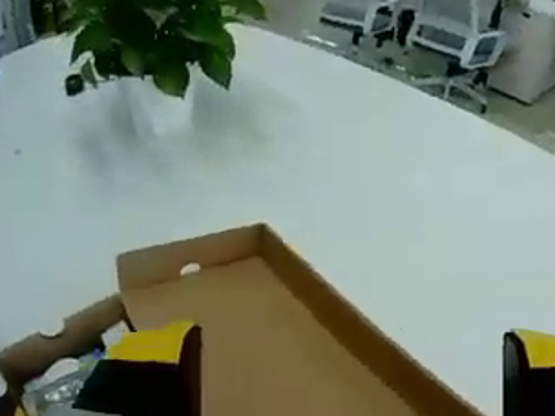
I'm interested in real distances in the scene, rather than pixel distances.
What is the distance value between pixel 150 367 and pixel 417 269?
405 mm

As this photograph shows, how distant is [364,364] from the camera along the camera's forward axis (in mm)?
304

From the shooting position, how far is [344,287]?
0.43 m

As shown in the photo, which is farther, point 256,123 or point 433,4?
point 433,4

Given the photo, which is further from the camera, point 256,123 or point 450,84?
point 450,84

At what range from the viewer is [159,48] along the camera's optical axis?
1.763 feet

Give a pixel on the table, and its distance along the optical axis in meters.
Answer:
(459, 192), 0.540 meters

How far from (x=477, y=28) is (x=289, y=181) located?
204.7 cm

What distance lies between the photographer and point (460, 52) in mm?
2002

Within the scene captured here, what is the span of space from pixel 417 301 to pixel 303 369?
17.4 centimetres

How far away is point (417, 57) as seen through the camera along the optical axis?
2.50 meters

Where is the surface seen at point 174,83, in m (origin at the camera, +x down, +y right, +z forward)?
(-0.190, -0.166, 0.567)

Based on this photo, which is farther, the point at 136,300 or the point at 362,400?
the point at 136,300

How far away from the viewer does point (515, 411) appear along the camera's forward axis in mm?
77

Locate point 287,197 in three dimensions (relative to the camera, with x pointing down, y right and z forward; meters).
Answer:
(-0.014, 0.014, 0.549)

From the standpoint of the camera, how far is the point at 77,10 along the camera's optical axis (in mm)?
512

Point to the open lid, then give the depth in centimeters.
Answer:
[313, 395], 27.4 centimeters

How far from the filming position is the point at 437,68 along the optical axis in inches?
94.44

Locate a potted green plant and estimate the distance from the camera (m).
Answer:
(157, 19), 0.484 m

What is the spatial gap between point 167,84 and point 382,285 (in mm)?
430
